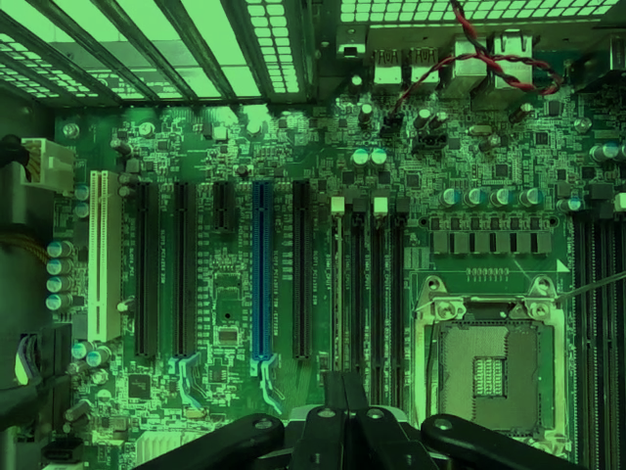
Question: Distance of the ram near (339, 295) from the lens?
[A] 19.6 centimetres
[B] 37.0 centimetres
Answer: [A]

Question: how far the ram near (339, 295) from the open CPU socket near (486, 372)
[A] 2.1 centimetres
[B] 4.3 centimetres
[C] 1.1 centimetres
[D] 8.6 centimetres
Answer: [D]

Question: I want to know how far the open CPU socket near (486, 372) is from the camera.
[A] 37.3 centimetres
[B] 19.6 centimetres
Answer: [B]

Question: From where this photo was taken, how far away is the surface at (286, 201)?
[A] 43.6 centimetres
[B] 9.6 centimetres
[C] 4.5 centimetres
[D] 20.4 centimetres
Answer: [D]

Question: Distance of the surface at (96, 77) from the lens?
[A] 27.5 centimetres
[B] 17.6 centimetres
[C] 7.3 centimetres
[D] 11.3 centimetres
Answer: [B]

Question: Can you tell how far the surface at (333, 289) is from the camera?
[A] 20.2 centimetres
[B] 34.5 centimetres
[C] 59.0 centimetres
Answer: [A]

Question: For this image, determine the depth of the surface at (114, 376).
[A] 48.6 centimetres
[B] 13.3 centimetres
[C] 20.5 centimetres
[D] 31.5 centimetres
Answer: [C]

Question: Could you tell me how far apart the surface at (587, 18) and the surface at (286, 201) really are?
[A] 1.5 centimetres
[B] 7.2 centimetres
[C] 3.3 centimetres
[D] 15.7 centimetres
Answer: [D]

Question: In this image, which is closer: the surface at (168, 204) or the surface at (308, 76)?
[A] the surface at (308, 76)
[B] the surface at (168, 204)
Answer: [A]

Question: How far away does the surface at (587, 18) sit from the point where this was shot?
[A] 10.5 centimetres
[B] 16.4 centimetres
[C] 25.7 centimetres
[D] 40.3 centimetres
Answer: [B]

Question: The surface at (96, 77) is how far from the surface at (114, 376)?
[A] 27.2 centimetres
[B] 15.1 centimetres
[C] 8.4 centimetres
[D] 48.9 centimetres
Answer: [B]

